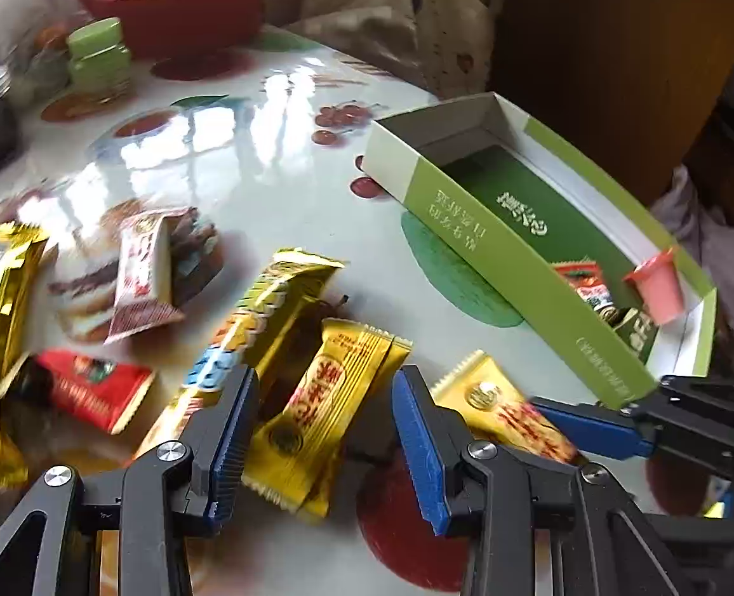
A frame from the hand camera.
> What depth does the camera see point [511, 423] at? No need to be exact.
14 centimetres
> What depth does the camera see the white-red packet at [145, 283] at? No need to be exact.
14 centimetres
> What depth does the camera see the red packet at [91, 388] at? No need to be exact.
11 centimetres
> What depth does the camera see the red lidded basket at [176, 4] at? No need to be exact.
27 centimetres
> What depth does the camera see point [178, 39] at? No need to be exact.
30 centimetres
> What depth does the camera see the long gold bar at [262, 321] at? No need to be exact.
14 centimetres
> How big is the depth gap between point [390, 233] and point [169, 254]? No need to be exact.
5 centimetres
